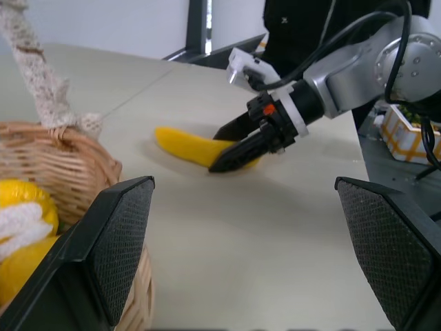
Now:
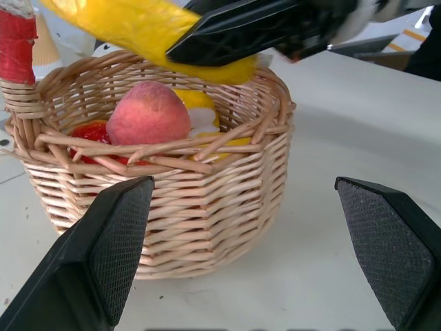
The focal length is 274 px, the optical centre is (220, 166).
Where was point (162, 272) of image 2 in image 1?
out of view
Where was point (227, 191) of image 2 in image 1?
out of view
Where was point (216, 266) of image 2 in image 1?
out of view
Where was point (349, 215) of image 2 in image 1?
on the gripper
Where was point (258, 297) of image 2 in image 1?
out of view
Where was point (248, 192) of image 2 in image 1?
out of view
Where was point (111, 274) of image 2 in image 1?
on the gripper
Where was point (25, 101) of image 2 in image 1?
out of view
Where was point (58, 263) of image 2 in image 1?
on the gripper
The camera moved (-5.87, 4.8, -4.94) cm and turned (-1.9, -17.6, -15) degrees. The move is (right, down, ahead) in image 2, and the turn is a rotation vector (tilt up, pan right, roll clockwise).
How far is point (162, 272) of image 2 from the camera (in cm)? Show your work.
In image 1: out of view, so can't triangulate
Depth by eye ≈ 16.9 cm
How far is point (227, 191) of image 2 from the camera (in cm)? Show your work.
In image 1: out of view, so can't triangulate
Depth by eye ≈ 15.1 cm
